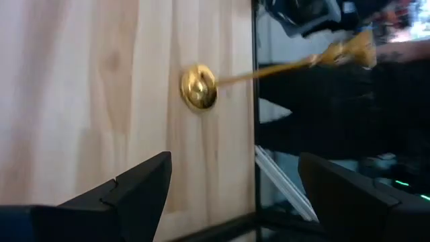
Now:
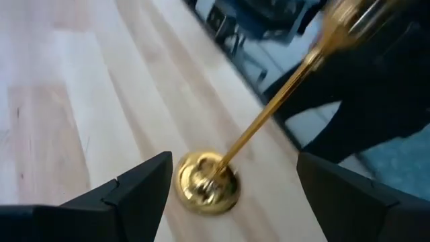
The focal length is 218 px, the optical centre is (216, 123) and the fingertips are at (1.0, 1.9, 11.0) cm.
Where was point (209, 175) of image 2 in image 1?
[204, 85]
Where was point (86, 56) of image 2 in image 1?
out of view
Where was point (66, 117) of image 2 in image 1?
out of view
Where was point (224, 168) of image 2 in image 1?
[214, 86]
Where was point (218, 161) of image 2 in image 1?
[212, 80]
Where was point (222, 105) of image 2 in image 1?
[231, 46]
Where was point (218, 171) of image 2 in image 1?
[211, 85]
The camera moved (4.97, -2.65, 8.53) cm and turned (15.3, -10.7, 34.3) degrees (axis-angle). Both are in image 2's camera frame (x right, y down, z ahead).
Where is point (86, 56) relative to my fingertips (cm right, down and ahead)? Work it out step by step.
Same point in image 1: out of view, so can't triangulate
Depth by eye ≈ 22.7 cm
Right of the camera ≈ -13.7 cm
Down from the camera ≈ -7.0 cm
From the fingertips = (right, down, depth) - fingertips = (-13.7, -7.0, 22.7) - (1.0, 1.9, 11.0) = (-14.7, -8.9, 11.7) cm
Between the fingers? no
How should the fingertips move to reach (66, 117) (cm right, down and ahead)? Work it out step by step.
Same point in image 1: out of view, so can't triangulate
Depth by eye ≈ 18.3 cm
Right of the camera = (x - centre x) * depth / focal length = (66 - 216) * 18.3 / 218 = -12.6 cm
Down from the camera = (y - centre y) * depth / focal length = (117 - 123) * 18.3 / 218 = -0.5 cm
From the fingertips = (right, down, depth) - fingertips = (-12.6, -0.5, 18.3) - (1.0, 1.9, 11.0) = (-13.6, -2.4, 7.3) cm
Between the fingers? no
